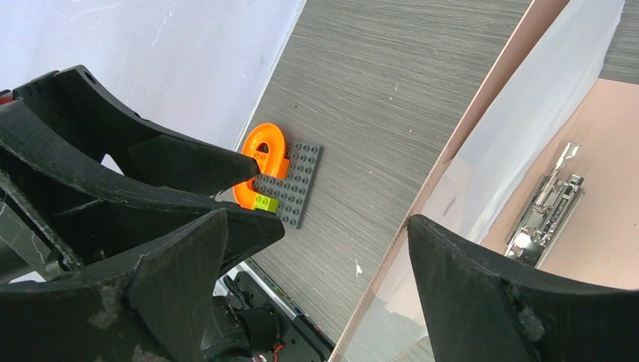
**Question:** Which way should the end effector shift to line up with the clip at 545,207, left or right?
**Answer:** Right

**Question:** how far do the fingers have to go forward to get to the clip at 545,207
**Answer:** ~9.9 cm

